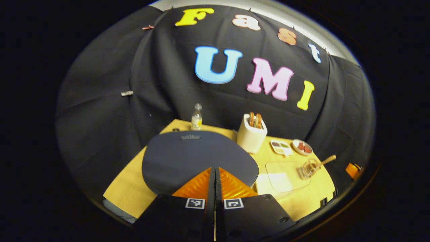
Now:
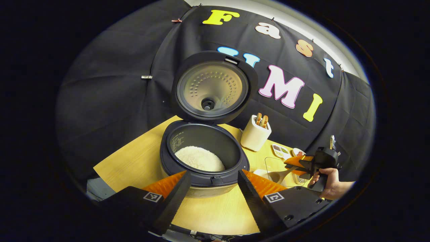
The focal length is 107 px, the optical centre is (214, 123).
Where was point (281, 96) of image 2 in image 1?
[271, 89]
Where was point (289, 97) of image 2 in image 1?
[280, 89]
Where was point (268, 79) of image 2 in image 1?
[255, 73]
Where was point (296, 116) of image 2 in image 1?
[290, 107]
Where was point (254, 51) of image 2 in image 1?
[235, 46]
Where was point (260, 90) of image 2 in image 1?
[248, 87]
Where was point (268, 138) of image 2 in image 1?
[266, 136]
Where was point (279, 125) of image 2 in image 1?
[274, 119]
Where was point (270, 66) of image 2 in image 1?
[254, 59]
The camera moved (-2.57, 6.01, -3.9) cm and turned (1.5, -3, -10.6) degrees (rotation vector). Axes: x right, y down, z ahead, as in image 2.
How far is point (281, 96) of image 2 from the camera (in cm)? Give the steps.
Match in image 1: (271, 89)
Lens distortion: too large to triangulate
Estimated depth ≈ 71.0 cm
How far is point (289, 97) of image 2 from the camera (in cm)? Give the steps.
Match in image 1: (280, 89)
Lens distortion: too large to triangulate
Estimated depth ≈ 69.7 cm
